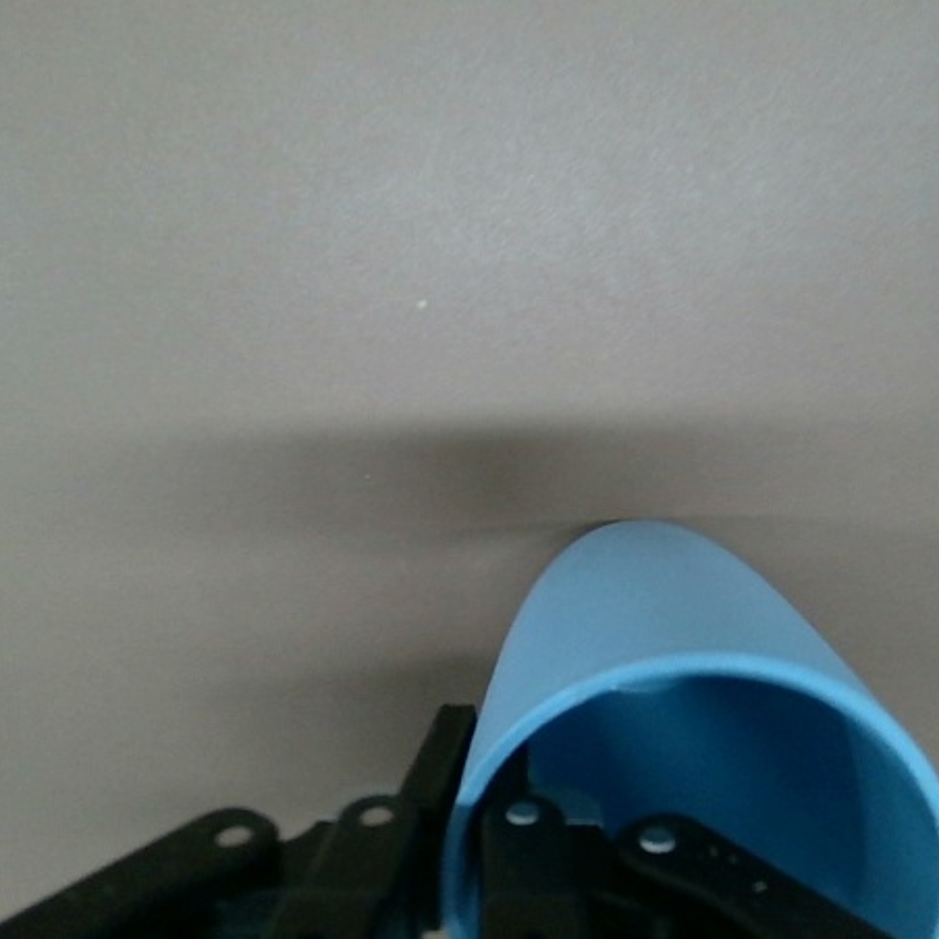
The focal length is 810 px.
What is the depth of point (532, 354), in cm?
20.7
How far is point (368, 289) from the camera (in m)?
0.20
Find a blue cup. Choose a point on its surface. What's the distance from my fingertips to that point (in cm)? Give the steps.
Where the fingertips would meet: at (475, 753), depth ≈ 16.4 cm
Blue cup: at (618, 721), depth ≈ 22.0 cm
Ahead = object depth - fingertip depth = 22.0 - 16.4 = 5.6 cm
Right of the fingertips ≈ 3.6 cm
Down from the fingertips ≈ 1.2 cm
Total distance = √(ahead² + right² + down²) = √(5.6² + 3.6² + 1.2²) = 6.8 cm
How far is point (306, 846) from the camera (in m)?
0.12
